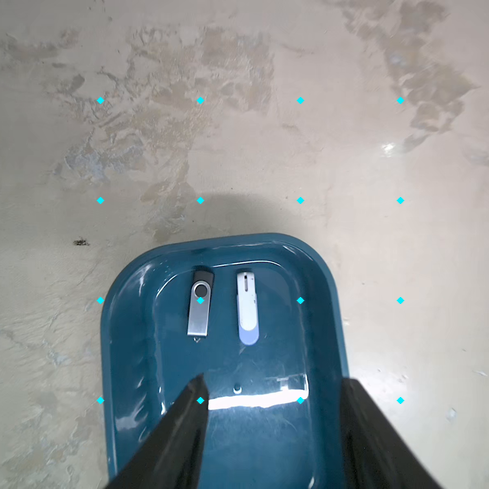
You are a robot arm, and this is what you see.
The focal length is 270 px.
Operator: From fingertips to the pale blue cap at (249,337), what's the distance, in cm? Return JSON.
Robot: {"estimate_cm": 15.1}
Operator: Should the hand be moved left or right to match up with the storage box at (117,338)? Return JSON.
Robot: {"estimate": "left"}
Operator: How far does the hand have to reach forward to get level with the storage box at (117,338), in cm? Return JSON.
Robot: {"estimate_cm": 7.5}
